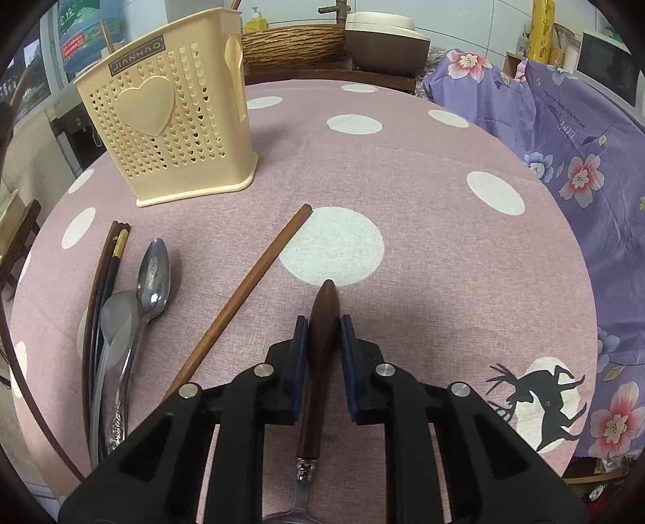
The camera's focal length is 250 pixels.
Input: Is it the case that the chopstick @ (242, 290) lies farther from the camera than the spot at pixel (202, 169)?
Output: no
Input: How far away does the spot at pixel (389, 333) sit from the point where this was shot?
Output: Around 12.8 centimetres.
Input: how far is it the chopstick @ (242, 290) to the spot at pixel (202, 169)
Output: Estimated: 11.8 centimetres.
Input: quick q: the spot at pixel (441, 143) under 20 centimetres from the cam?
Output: no
